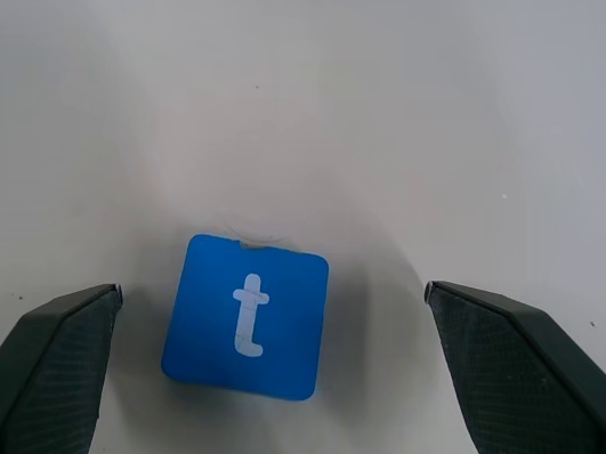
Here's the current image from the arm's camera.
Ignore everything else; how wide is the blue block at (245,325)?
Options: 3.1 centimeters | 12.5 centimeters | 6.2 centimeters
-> 3.1 centimeters
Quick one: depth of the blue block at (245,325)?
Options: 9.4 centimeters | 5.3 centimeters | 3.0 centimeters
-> 9.4 centimeters
